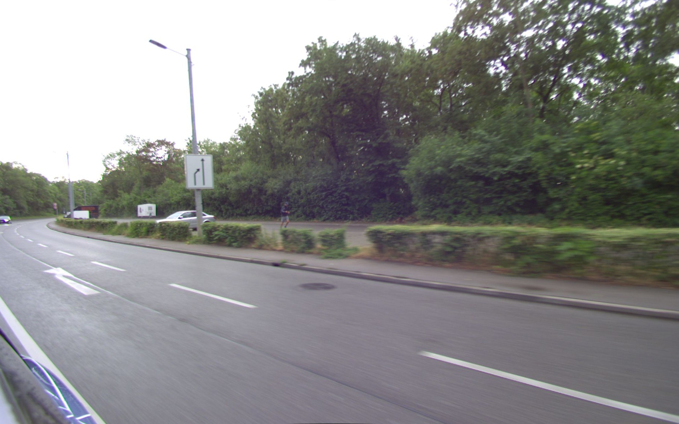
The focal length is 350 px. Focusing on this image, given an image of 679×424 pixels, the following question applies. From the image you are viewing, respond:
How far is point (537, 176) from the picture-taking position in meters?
18.3

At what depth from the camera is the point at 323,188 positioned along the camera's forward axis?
3360 centimetres

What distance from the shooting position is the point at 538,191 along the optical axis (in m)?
18.9

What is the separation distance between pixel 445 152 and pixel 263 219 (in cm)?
2630

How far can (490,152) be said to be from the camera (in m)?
20.6

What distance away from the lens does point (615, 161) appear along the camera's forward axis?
15610mm

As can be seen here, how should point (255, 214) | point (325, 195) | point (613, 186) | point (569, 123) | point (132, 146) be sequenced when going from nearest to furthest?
point (613, 186), point (569, 123), point (325, 195), point (255, 214), point (132, 146)

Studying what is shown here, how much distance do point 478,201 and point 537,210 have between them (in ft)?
10.1

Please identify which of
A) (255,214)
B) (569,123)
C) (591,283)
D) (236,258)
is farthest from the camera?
(255,214)

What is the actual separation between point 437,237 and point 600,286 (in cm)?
335

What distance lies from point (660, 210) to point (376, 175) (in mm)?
18362

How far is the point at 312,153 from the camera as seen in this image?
4175 cm

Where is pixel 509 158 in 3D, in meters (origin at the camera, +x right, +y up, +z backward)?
(9.54, 2.80, -19.20)

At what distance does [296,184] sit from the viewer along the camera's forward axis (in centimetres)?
3799

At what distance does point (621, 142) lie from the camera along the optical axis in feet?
53.2

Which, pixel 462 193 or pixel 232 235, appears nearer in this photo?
pixel 232 235

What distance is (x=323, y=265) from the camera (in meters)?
9.52

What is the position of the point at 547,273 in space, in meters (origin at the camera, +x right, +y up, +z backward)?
(4.24, -1.22, -7.03)

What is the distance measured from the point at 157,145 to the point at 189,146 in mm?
19590

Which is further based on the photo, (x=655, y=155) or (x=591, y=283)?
(x=655, y=155)

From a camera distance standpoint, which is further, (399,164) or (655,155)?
(399,164)

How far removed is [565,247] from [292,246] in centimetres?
790

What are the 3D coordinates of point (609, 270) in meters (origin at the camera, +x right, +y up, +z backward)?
(5.10, -1.08, -6.54)
